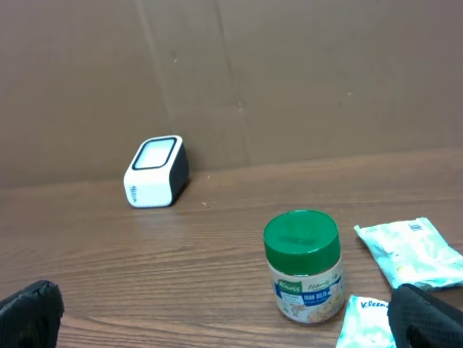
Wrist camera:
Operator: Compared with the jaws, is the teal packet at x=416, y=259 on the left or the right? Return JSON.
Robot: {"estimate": "right"}
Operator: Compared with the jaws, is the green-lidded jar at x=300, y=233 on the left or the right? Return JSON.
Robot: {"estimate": "right"}
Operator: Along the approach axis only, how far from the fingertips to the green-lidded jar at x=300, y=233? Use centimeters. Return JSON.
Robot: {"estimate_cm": 16.9}
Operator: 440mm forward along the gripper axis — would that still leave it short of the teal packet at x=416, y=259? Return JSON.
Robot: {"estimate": false}
